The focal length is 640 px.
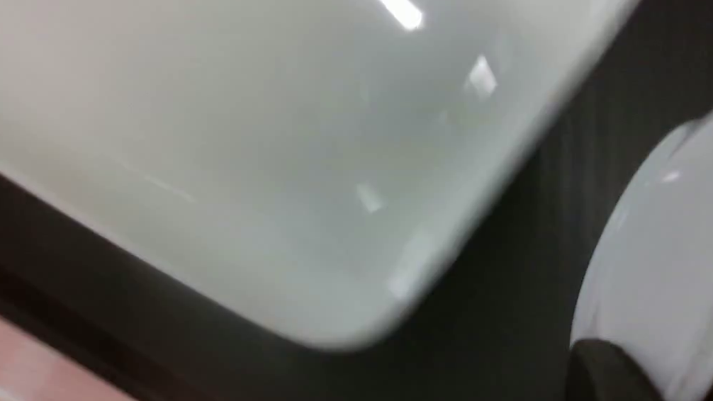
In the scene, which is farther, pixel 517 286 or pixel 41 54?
pixel 517 286

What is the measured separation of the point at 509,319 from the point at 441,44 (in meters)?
0.12

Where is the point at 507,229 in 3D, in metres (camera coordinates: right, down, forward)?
(0.064, 0.012, 0.268)

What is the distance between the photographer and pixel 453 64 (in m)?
0.24

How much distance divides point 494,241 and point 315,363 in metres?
0.09

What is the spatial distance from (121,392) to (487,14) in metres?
0.20

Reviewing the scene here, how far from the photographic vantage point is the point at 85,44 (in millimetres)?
214

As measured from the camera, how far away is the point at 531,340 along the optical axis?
28.0 centimetres

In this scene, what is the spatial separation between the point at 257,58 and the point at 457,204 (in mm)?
94

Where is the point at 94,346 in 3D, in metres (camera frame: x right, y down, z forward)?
(-0.096, 0.054, 0.242)

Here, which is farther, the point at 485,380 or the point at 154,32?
the point at 485,380

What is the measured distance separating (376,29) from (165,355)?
14.6 cm

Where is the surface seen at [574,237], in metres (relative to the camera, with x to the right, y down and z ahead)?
(0.094, 0.016, 0.273)

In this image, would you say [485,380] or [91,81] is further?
[485,380]

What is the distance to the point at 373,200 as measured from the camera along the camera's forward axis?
24.9 centimetres

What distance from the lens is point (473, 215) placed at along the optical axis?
0.849 feet

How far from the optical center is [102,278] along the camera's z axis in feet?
0.78

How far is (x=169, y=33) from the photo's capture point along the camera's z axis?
219 millimetres

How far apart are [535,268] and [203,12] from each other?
6.56 inches

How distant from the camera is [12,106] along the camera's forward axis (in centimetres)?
21.2

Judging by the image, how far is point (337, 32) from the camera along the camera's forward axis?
0.23 m
